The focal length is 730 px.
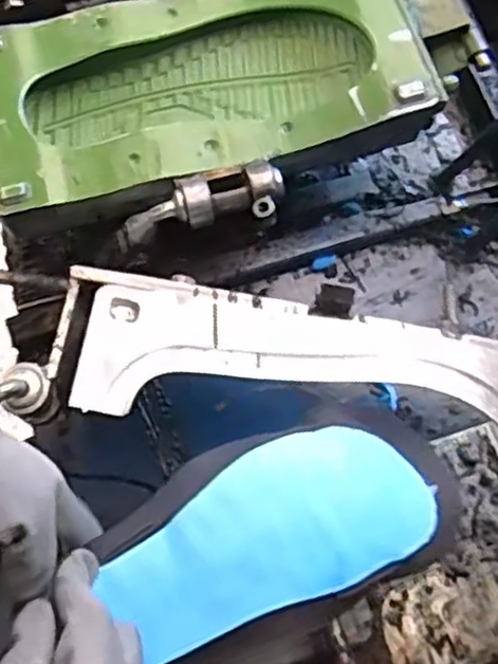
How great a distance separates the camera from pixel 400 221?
2.246 ft

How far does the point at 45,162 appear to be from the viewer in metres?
0.528

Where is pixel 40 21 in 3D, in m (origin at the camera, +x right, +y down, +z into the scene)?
(-0.171, -0.255, 0.560)

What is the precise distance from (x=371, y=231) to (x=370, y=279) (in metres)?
0.046

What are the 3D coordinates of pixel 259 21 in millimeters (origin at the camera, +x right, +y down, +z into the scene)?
(10, -262, 588)

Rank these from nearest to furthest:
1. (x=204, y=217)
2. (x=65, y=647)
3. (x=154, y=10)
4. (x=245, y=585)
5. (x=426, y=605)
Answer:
(x=65, y=647), (x=245, y=585), (x=204, y=217), (x=154, y=10), (x=426, y=605)

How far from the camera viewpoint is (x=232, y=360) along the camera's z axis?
1.664 feet

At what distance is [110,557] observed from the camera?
0.450 metres

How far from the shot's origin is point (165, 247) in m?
0.682

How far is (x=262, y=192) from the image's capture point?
51.5 centimetres

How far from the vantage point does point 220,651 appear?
59.8cm

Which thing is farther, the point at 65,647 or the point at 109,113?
the point at 109,113

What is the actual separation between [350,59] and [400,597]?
1.416 ft

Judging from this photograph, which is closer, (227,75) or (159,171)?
(159,171)

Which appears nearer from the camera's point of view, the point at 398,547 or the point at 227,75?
the point at 398,547

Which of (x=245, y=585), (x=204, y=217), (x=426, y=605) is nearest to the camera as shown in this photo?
(x=245, y=585)

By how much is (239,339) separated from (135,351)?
0.072m

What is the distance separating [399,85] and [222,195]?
6.43 inches

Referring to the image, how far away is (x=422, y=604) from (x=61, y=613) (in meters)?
0.333

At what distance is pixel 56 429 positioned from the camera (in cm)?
64.6

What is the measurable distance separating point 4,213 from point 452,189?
41.9 centimetres

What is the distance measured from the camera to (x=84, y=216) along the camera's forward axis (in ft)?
1.821

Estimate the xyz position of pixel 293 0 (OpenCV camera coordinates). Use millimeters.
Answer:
(38, -275, 578)
